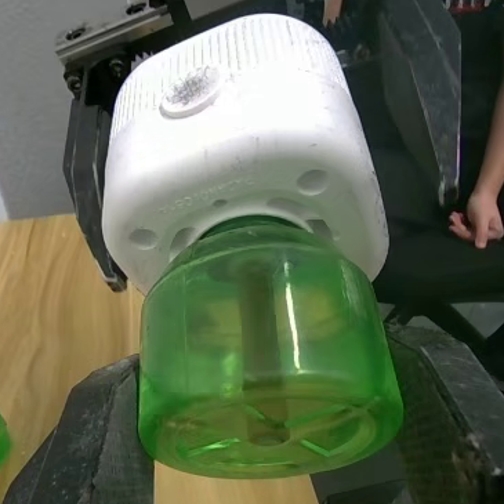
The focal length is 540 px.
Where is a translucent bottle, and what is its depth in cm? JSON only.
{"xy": [267, 373], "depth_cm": 7.6}
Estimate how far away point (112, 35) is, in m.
0.14
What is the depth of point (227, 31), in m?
0.11
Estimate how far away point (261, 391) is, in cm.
7.6
